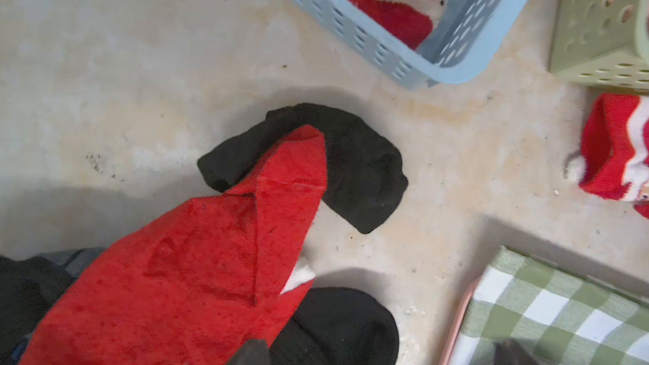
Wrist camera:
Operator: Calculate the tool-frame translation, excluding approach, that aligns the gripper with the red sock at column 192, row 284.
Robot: Left: 97 millimeters, down: 49 millimeters
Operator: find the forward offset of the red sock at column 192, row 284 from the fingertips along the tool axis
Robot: 71 millimeters
